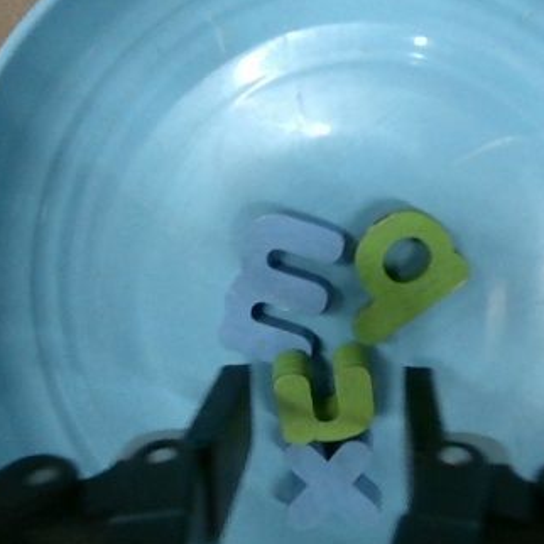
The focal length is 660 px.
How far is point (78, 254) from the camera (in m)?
0.166
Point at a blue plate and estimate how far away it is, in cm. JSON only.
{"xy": [75, 105], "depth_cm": 15.7}
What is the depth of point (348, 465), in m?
0.166
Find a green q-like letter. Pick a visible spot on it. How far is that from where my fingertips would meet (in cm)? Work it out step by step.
Where the fingertips would meet: pixel (324, 427), depth ≈ 16.4 cm
Green q-like letter: pixel (408, 266), depth ≈ 16.4 cm
Ahead = object depth − fingertip depth = 16.4 − 16.4 = 0.0 cm
Right of the fingertips ≈ 2.1 cm
Down from the fingertips ≈ -4.1 cm
Straight-line distance = √(ahead² + right² + down²) = √(0.0² + 2.1² + (-4.1)²) = 4.6 cm
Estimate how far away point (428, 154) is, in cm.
16.4
